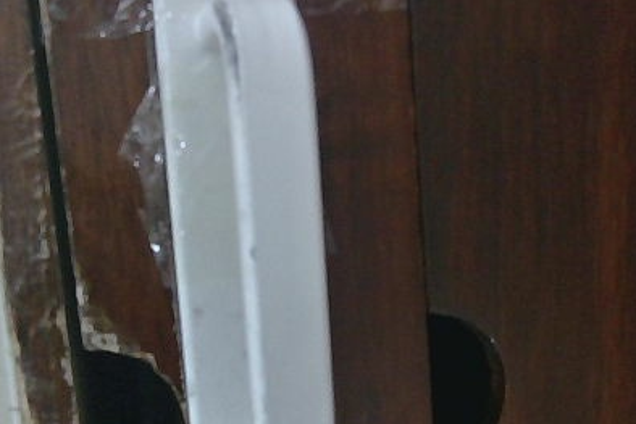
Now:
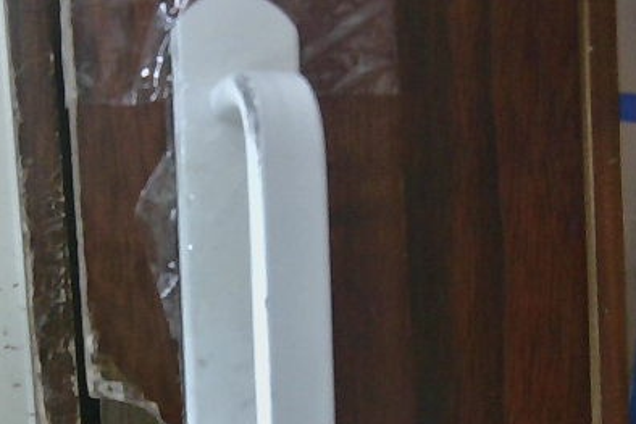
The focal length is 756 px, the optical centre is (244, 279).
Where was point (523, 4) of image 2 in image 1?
out of view
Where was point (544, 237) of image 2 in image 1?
out of view
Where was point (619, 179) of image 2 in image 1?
out of view
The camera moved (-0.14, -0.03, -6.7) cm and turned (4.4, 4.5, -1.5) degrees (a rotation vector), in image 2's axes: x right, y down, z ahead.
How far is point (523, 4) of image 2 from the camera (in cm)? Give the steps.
In image 1: out of view, so can't triangulate
Depth by eye ≈ 25.9 cm
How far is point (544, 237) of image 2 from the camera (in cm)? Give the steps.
In image 1: out of view, so can't triangulate
Depth by eye ≈ 26.4 cm
